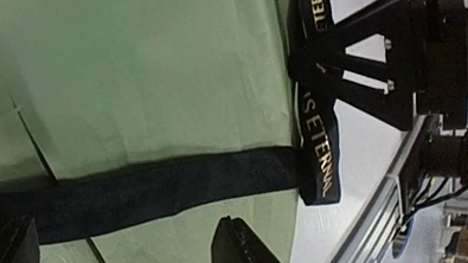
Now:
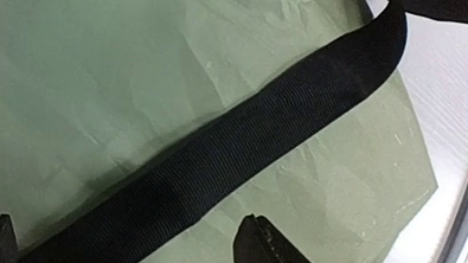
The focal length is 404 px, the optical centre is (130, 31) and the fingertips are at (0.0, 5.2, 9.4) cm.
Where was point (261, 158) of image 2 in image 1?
[225, 192]
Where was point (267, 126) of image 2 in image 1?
[235, 173]
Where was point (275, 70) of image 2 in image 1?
[252, 143]
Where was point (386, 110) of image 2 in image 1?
[285, 210]
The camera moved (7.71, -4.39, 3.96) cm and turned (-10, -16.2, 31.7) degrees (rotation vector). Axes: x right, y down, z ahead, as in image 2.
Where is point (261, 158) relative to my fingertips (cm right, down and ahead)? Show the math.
Match in image 1: (225, 192)
Lens distortion: significant, but it mostly cancels in the depth
With the camera's turn undone = (225, 192) rotated by (10, 16.2, -31.7) degrees = (407, 22)
Disparity in x = 407 - 261 = 146 px
Pixels from centre = 407 - 130 = 277 px
Depth = (focal length * move right - pixels from centre * move ahead) / disparity = (404 * 7.71 - 277 * 3.96) / 146 = (3114.84 - 1096.92) / 146 = 2017.92 / 146 = 13.8 cm
Right of the camera ≈ 4.8 cm
Down from the camera ≈ 4.6 cm
Offset = (right, down, depth) - fingertips = (4.8, 4.6, 13.8) - (0.0, 5.2, 9.4) = (4.8, -0.6, 4.4) cm
Between the fingers? no
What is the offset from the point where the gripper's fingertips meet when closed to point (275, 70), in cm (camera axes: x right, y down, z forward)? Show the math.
Match in image 1: (252, 143)
Lens distortion: significant, but it mostly cancels in the depth
With the camera's turn undone = (252, 143) rotated by (10, 16.2, -31.7) degrees = (412, -40)
Disparity in x = 412 - 275 = 137 px
Pixels from centre = 412 - 130 = 282 px
Depth = (focal length * move right - pixels from centre * move ahead) / disparity = (404 * 7.71 - 282 * 3.96) / 137 = (3114.84 - 1116.72) / 137 = 1998.12 / 137 = 14.6 cm
Right of the camera ≈ 5.4 cm
Down from the camera ≈ 1.5 cm
Offset = (right, down, depth) - fingertips = (5.4, 1.5, 14.6) - (0.0, 5.2, 9.4) = (5.4, -3.7, 5.2) cm
Between the fingers? no
